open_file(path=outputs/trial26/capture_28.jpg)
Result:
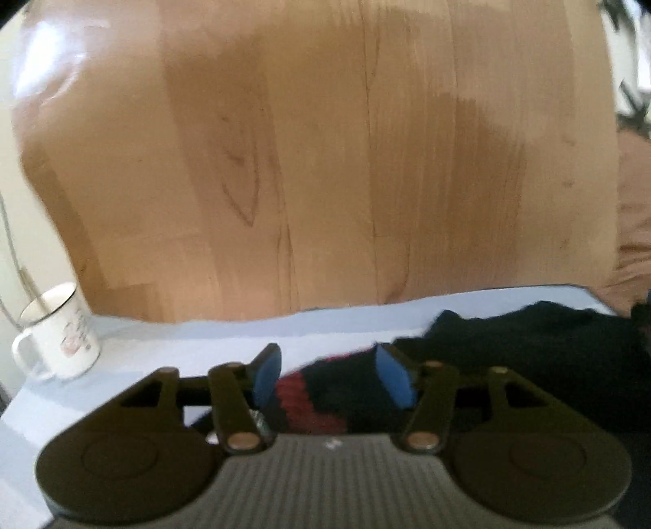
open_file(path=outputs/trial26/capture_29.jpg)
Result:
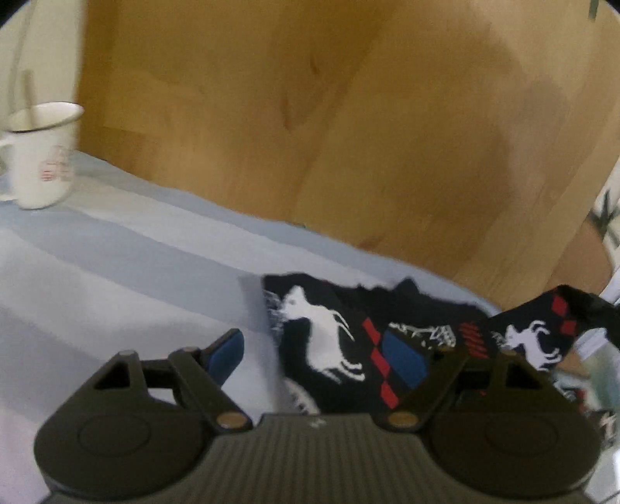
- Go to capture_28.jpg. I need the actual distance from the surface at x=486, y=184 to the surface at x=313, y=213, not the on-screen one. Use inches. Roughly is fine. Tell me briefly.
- Close to 8 inches.
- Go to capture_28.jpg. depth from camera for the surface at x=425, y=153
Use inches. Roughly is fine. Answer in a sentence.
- I'd say 11 inches.
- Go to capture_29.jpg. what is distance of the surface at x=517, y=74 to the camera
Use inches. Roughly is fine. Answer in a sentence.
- The depth is 8 inches.
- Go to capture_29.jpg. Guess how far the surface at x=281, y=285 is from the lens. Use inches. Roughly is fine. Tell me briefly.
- 9 inches or so.
